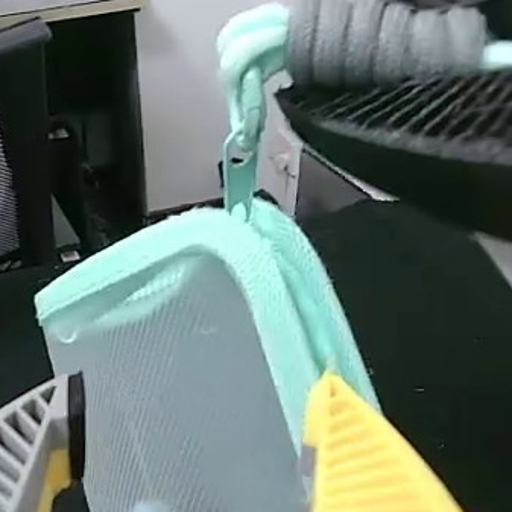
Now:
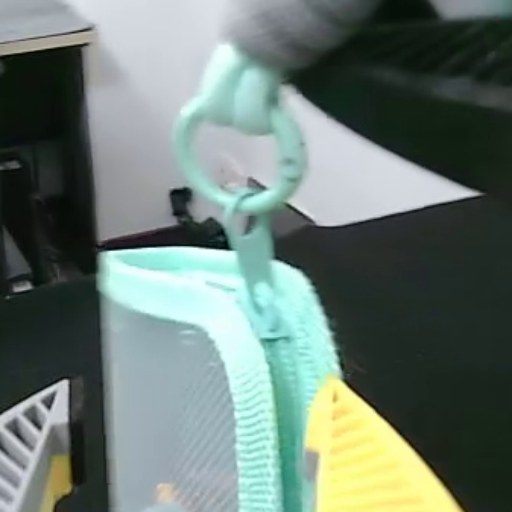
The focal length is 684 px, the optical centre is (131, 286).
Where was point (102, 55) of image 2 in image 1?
[154, 21]
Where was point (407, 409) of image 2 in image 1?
[466, 392]
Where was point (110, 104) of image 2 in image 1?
[161, 72]
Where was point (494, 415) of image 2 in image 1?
out of view
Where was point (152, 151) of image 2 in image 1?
[203, 121]
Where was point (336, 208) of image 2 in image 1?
hidden
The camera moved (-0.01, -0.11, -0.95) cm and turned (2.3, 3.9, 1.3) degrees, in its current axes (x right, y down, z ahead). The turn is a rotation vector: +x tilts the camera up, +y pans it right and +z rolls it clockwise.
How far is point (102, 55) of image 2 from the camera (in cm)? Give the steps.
Match in image 1: (154, 21)
Lens distortion: small
With the camera's turn undone = (154, 21) rotated by (-2.3, -3.9, -1.3) degrees = (102, 52)
Disparity in y = 52 − 55 = -3 px, too small to triangulate
Depth ≈ 158.2 cm
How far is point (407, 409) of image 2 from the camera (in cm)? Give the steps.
Match in image 1: (466, 392)
Lens distortion: small
With the camera's turn undone = (466, 392) rotated by (-2.3, -3.9, -1.3) degrees = (415, 410)
Disparity in x = 415 − 407 = 8 px, too small to triangulate
Depth ≈ 43.0 cm
